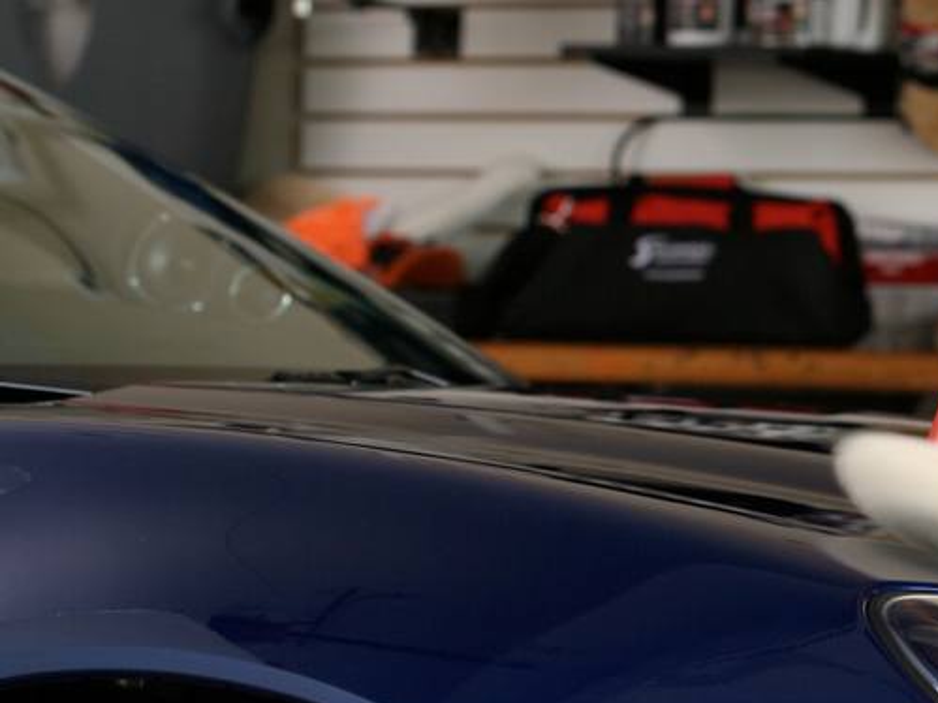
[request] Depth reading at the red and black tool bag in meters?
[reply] 3.06 m.
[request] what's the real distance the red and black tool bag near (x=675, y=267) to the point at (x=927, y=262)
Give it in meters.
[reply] 0.28 m.
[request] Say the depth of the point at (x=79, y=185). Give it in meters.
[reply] 2.03 m.
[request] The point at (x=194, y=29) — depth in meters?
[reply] 3.38 m.
